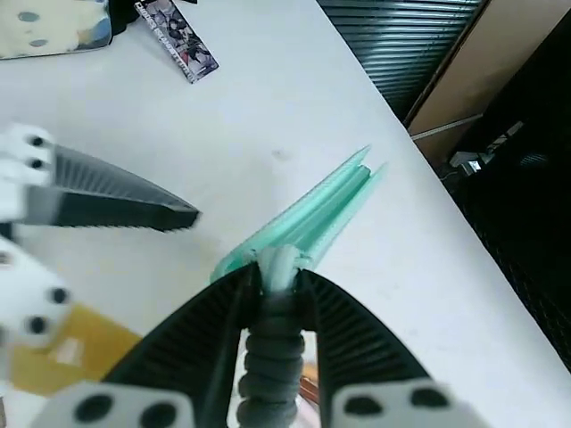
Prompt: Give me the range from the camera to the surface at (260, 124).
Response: 48 cm

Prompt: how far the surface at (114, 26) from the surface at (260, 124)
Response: 19 cm

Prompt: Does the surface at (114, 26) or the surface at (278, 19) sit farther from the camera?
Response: the surface at (278, 19)

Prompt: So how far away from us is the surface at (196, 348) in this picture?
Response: 9 cm

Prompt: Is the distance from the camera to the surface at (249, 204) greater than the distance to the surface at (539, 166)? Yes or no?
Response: no

